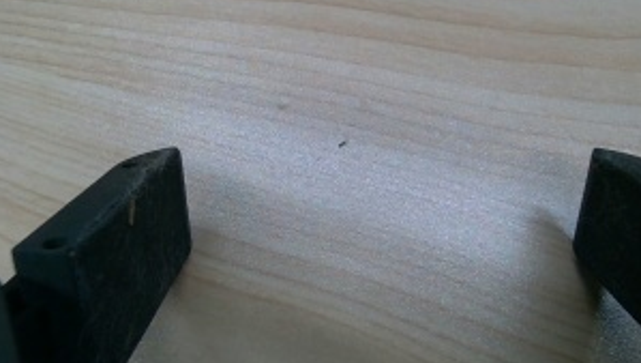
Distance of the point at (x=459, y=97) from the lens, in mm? Around 114 mm.
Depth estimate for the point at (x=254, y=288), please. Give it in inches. I'd say 4 in.
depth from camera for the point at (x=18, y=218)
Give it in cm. It's roughly 11 cm from the lens.
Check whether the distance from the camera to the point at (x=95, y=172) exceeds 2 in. yes
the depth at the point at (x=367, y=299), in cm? Somewhere near 10 cm.
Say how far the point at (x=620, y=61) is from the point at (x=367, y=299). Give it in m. About 0.09 m apart.
